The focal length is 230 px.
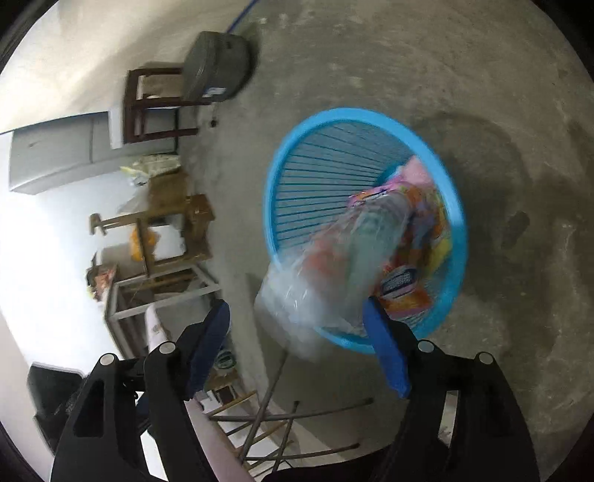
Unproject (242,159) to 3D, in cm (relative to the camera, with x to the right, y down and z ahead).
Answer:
(-19.0, -30.8, 76.6)

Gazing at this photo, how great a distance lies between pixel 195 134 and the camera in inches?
43.73

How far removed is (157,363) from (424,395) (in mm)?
89

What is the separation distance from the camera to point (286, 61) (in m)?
0.479

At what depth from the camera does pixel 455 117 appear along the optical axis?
0.244 meters

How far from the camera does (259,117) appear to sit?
2.072ft

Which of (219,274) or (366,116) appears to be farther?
(219,274)

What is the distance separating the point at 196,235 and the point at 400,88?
124.1 centimetres

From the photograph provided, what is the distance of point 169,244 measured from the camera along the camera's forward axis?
5.706 ft

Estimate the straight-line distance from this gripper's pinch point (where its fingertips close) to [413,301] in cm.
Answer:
11.5

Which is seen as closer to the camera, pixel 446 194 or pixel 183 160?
pixel 446 194

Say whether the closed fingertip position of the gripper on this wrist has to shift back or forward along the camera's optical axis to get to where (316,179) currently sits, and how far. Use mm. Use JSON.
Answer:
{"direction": "forward", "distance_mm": 155}

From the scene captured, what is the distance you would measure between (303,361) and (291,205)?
0.640m

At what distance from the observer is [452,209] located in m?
0.115

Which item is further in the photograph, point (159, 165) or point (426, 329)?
point (159, 165)

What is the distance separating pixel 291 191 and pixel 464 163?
26.7cm

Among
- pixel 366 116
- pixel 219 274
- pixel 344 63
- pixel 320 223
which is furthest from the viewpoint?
pixel 219 274

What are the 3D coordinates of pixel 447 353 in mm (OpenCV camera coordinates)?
(294, 210, 329)

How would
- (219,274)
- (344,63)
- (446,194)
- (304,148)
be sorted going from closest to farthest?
1. (446,194)
2. (304,148)
3. (344,63)
4. (219,274)

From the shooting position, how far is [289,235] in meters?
0.306

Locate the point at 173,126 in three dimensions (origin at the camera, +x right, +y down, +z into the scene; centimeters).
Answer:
(-98.2, -95.8, 147.0)

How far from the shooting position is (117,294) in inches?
45.40

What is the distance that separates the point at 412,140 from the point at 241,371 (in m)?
1.739

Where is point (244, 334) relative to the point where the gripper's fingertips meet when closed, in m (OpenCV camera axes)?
(-0.284, 0.464, 1.045)

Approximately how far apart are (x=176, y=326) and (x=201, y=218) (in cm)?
98.5

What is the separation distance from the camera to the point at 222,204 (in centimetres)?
98.6

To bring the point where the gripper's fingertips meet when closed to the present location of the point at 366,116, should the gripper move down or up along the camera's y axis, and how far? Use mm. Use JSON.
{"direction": "up", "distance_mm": 131}
